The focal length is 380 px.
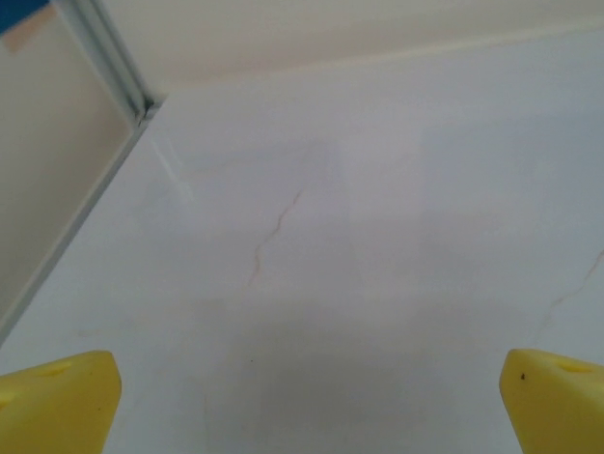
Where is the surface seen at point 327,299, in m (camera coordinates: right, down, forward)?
(0.016, 0.046, 0.241)

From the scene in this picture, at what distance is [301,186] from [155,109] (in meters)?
0.301

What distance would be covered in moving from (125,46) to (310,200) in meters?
0.371

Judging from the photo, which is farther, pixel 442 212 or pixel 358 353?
pixel 442 212

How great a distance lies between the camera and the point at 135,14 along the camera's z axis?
0.465 metres

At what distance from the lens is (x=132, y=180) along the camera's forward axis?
0.382 m

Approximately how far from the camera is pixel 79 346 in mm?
257

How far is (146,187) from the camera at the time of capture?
0.368 metres

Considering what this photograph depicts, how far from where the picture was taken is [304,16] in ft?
1.462

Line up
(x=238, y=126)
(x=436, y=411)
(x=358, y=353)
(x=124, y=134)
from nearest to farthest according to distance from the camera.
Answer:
(x=436, y=411) < (x=358, y=353) < (x=238, y=126) < (x=124, y=134)

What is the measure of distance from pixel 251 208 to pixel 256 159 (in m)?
0.066

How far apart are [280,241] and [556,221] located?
0.187 m

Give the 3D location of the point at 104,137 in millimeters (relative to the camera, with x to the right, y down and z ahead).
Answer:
(-255, -115, 488)

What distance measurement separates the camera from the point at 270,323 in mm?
239

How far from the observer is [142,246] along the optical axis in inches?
12.27

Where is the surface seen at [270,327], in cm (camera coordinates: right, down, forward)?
(-2.0, 6.3, 23.6)

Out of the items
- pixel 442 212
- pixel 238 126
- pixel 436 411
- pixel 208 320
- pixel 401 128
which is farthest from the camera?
pixel 238 126

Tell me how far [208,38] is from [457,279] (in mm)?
422

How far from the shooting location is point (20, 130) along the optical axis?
373 millimetres

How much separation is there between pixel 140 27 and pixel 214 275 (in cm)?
37.8

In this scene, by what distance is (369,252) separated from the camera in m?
0.260

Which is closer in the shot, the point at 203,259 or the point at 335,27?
the point at 203,259

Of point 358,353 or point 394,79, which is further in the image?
point 394,79
